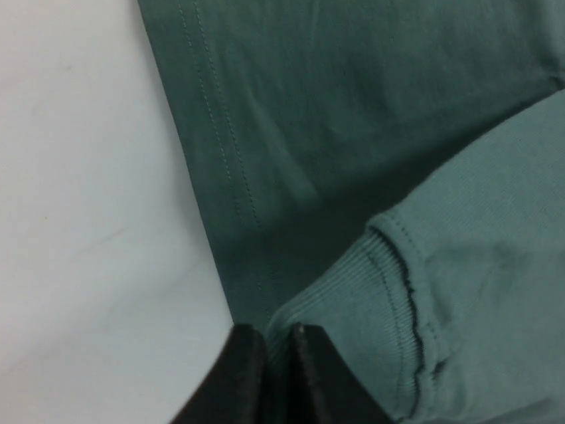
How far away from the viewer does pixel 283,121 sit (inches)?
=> 9.3 inches
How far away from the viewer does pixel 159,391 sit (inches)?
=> 10.0 inches
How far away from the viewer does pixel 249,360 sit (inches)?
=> 3.9 inches
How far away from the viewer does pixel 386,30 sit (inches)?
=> 9.1 inches
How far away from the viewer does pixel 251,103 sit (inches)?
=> 9.2 inches
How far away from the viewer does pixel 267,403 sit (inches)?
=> 4.2 inches
